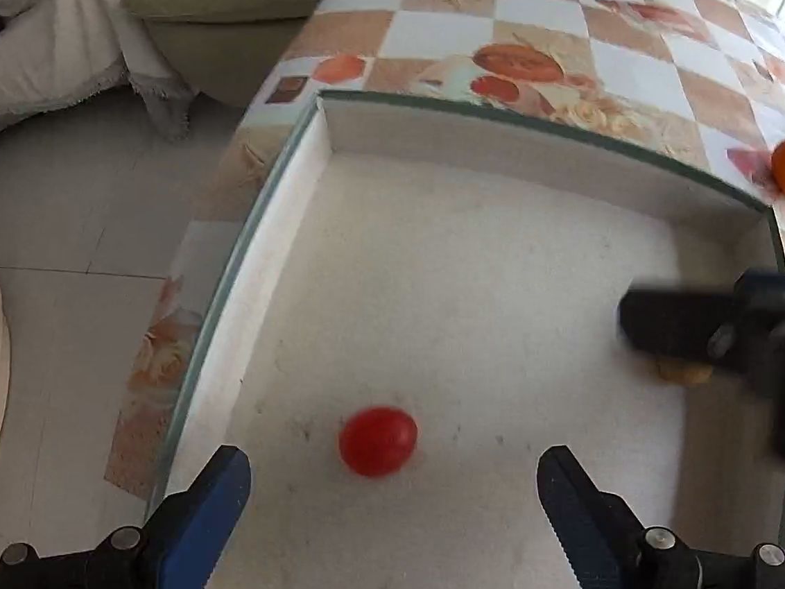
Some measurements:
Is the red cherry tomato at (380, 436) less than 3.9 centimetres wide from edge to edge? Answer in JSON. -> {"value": true}
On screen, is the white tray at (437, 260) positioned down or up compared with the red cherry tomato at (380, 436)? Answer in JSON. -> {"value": "up"}
